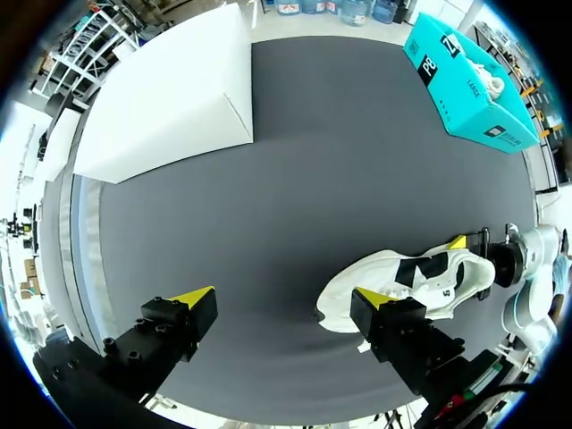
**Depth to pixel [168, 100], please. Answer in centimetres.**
about 16.1 centimetres

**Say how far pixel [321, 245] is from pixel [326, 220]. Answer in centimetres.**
about 3.8 centimetres

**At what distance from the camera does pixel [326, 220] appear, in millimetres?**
about 277 millimetres

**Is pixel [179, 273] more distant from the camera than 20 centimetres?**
yep

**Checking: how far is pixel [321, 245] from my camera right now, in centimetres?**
about 27.6 centimetres

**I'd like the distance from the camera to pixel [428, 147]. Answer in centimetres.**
about 26.1 centimetres

